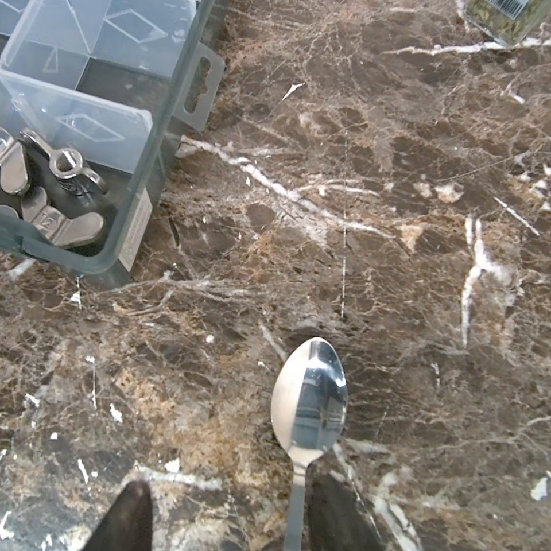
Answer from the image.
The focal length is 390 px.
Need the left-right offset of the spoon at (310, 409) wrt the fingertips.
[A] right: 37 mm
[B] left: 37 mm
A
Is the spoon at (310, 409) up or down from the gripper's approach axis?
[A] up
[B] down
B
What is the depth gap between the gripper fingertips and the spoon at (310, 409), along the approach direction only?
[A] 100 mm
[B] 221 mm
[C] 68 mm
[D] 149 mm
C
